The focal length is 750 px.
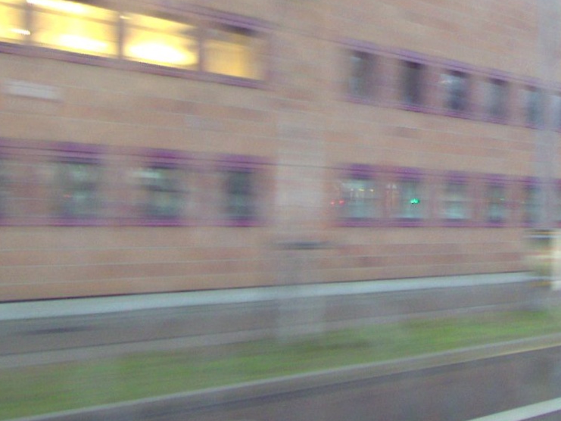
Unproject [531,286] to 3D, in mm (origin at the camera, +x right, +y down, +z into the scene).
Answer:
(3908, 1139, 11381)

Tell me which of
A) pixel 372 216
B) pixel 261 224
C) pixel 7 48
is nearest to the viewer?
pixel 7 48

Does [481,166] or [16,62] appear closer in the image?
[16,62]

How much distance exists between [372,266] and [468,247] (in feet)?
8.14

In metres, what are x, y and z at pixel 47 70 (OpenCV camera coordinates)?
(-2.87, -1.66, 9.61)

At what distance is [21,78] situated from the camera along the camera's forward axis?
9.44 metres

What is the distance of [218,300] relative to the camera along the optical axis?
36.3 ft

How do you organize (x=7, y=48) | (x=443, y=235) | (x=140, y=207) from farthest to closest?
(x=443, y=235) > (x=140, y=207) > (x=7, y=48)

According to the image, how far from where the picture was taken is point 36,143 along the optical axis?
31.3 ft

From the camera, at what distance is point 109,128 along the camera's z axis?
397 inches

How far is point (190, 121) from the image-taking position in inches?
423

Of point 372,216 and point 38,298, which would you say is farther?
point 372,216

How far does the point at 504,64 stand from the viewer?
1470cm

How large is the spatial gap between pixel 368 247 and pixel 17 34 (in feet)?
20.7

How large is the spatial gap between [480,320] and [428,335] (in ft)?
5.19

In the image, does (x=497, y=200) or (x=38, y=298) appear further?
(x=497, y=200)

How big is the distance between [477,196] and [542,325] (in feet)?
15.5

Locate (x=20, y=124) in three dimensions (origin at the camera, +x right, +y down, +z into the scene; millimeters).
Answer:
(-3134, -1005, 9445)

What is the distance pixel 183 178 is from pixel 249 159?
3.44ft

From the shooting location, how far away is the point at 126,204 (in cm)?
1022

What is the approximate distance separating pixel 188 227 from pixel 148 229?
611 millimetres

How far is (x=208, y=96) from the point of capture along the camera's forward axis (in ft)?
35.8

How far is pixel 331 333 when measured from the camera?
29.1 ft
